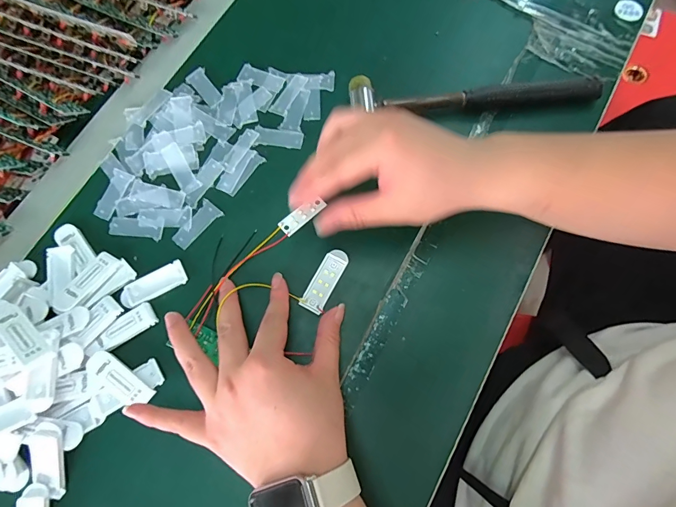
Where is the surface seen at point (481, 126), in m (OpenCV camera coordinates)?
(0.139, -0.123, 0.372)

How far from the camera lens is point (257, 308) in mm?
321

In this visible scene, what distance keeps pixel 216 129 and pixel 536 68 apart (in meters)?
0.326

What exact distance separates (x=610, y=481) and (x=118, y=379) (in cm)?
35.6

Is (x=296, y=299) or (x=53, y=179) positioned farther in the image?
(x=53, y=179)

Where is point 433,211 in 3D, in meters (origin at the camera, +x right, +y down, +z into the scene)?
(0.070, -0.031, 0.284)

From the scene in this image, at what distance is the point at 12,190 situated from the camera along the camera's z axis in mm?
367

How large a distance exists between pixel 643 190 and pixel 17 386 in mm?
480

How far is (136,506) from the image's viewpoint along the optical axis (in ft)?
0.955

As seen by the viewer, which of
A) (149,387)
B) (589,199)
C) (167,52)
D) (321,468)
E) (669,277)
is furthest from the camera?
(669,277)

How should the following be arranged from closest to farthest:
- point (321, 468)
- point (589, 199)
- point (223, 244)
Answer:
point (321, 468), point (589, 199), point (223, 244)

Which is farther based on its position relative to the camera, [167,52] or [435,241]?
[167,52]

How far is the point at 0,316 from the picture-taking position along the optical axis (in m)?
0.289

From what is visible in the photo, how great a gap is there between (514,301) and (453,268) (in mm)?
57

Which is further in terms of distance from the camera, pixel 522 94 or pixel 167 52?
pixel 167 52

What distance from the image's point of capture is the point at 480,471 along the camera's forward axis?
0.353 meters

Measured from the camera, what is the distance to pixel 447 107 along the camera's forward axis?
14.42 inches

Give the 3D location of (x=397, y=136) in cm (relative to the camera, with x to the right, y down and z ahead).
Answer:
(3.9, -7.7, 25.3)

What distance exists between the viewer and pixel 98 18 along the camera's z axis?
406 millimetres

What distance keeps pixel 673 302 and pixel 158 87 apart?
0.611m

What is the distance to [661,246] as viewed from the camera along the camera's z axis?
0.316 meters

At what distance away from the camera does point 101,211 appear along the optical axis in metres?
0.354

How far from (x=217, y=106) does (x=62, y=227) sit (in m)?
0.181
